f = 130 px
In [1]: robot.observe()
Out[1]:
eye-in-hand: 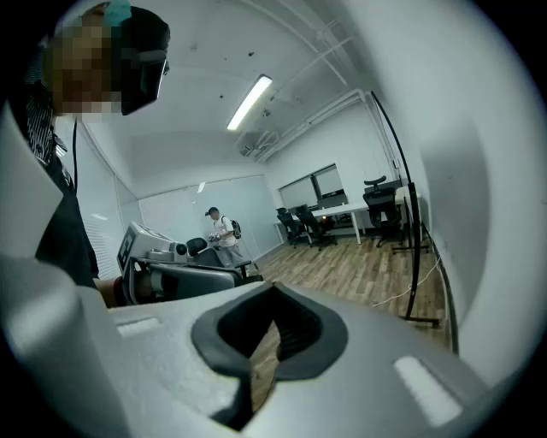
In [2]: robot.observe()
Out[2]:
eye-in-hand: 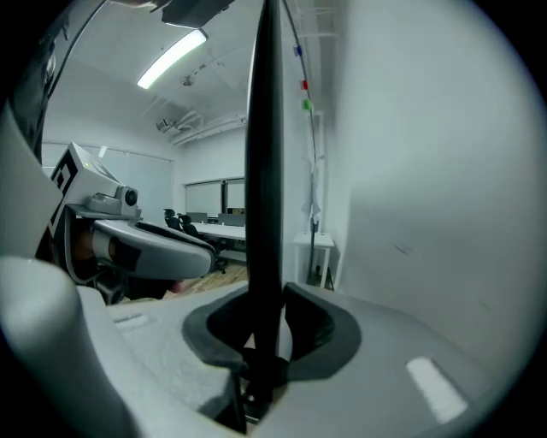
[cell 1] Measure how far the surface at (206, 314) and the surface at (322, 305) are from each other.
around 0.065 meters
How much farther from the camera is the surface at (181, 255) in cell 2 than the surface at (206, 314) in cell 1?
0.025 meters
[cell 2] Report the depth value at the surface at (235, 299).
around 0.072 meters
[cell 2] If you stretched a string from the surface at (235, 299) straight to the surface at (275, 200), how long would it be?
around 0.067 meters
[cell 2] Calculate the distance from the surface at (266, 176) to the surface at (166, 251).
around 0.083 meters
